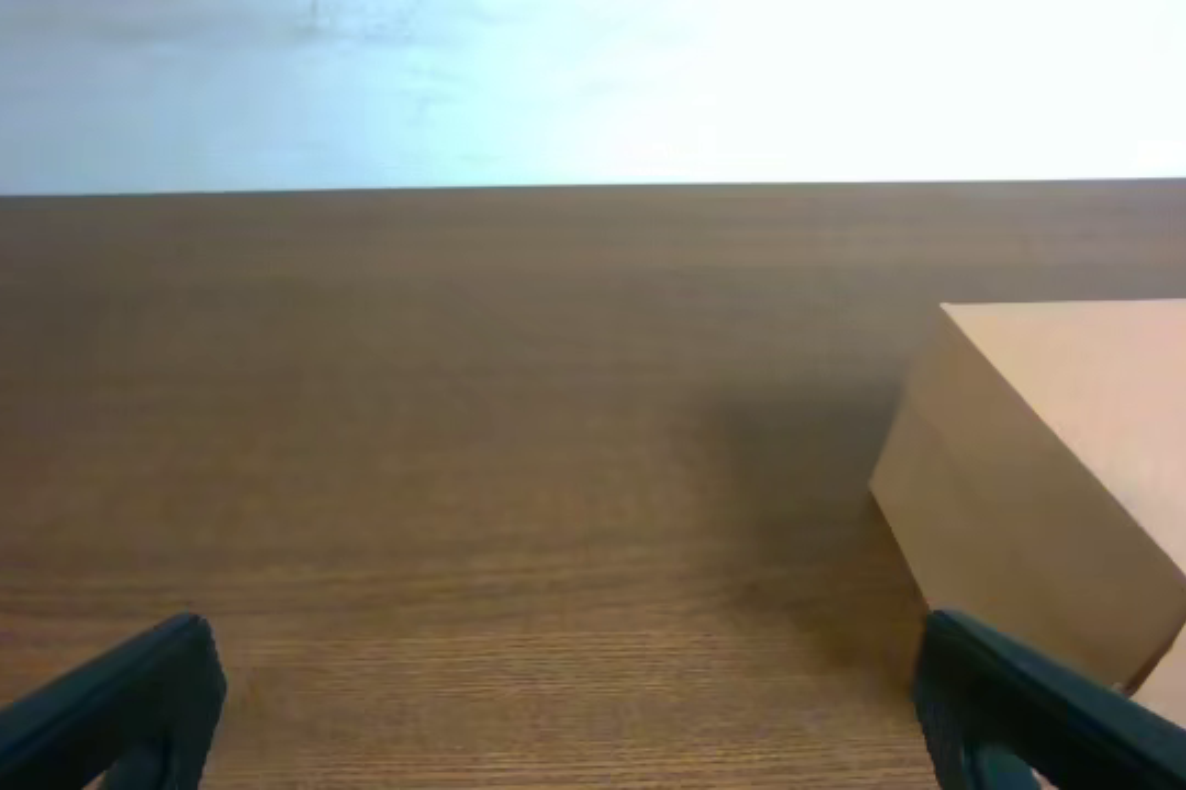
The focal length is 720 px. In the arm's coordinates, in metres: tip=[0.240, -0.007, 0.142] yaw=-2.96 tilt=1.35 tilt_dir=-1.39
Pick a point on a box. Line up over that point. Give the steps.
Box: at (1075, 475)
Where the gripper would land: below the image
Gap right in the image ≈ 0.142 m
Gap up in the image ≈ 0.090 m
Image right, in the arm's axes = (cos(yaw), sin(yaw)) = (cos(-2.96), sin(-2.96)) = (-0.984, -0.181)
Image up, in the arm's axes = (-sin(yaw), cos(yaw)) = (0.181, -0.984)
Move = gap right × image right + gap up × image up = 0.142 × (-0.984, -0.181) + 0.090 × (0.181, -0.984) = (-0.123, -0.114) m
New position = tip + move = (0.240, -0.007) + (-0.123, -0.114) = (0.117, -0.121) m
Distance to move = √((-0.123)² + (-0.114)²) = 0.168 m
Lined up already (within 0.02 m)? 0.168 ≥ 0.02, so no
